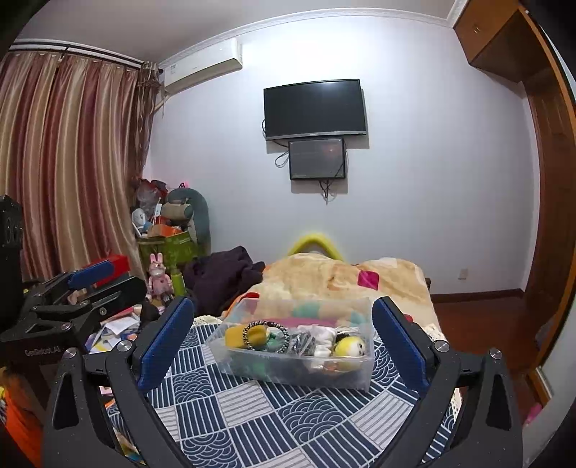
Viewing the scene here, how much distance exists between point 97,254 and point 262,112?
176.8 centimetres

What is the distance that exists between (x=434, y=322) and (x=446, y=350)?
2.278 ft

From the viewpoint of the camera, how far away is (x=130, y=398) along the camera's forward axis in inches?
1.64

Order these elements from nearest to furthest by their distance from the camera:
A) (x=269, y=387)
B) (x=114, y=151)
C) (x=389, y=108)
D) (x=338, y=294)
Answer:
(x=269, y=387)
(x=338, y=294)
(x=389, y=108)
(x=114, y=151)

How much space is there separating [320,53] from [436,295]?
7.142 ft

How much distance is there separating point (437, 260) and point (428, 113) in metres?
1.130

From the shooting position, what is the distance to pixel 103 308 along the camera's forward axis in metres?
0.097

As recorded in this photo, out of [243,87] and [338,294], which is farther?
[243,87]

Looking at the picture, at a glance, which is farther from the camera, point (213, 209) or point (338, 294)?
point (213, 209)

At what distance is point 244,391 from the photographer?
291 millimetres

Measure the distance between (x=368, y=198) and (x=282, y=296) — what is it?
105.2 cm

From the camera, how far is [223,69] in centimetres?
149.2

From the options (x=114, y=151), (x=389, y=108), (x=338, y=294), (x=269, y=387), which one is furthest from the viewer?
(x=114, y=151)

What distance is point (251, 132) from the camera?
161.8cm

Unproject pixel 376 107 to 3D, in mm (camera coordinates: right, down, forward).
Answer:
(682, -954, 1299)

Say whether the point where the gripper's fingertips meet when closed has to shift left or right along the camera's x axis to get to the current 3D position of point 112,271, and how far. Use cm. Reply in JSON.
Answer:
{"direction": "left", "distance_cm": 18.5}

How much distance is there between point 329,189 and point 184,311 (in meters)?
1.561

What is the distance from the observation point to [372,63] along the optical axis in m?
1.197

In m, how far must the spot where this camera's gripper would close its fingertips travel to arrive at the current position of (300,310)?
0.320

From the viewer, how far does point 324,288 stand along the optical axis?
0.801 metres

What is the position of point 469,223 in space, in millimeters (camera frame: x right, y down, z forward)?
(1458, -119, 1265)

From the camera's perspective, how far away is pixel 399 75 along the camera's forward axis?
116.2cm

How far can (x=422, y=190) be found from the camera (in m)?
1.345

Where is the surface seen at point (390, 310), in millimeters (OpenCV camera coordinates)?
(54, 36, 97)

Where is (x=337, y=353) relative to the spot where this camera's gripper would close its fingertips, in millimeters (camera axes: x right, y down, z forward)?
(76, 119, 140)

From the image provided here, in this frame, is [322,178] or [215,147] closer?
[322,178]

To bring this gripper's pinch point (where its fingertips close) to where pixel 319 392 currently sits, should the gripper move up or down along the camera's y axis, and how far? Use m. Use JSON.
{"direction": "down", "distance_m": 0.192}
